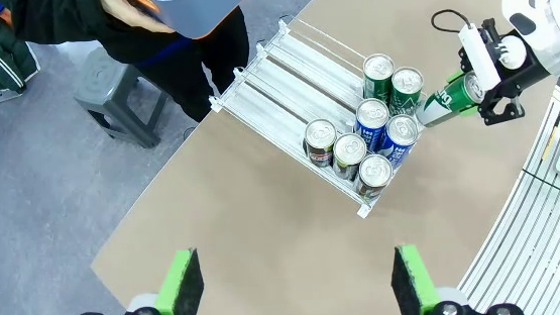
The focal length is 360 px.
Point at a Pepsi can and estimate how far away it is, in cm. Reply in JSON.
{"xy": [399, 138], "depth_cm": 54.0}
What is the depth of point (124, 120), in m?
1.450
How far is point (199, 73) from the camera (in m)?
1.002
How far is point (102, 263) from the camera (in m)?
0.648
